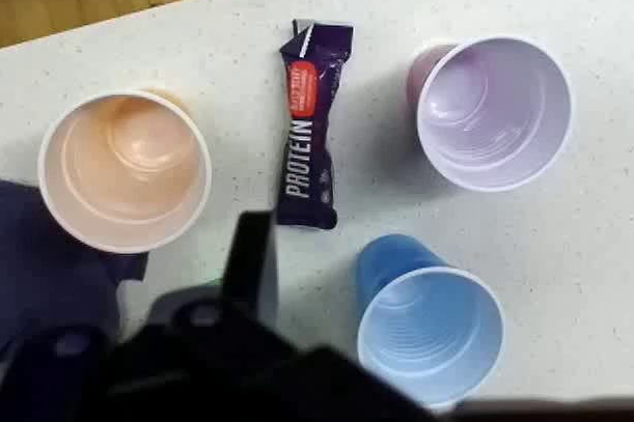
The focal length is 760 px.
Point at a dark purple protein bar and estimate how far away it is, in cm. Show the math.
Position in the image: (314, 53)
Edge pixels: (301, 225), (318, 22)
Apparent size = √((318 - 301)² + (225 - 22)²) = 204 px
True size ≈ 14.0 cm
Distance from the camera = focal length × true size / apparent size = 760 × 14.0 / 204 = 52.2 cm
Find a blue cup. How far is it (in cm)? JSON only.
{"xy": [430, 312], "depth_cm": 52.4}
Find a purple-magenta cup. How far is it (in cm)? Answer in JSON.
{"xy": [485, 84], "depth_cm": 52.6}
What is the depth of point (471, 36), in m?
0.54
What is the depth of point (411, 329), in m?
0.53
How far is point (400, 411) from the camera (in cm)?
8.8
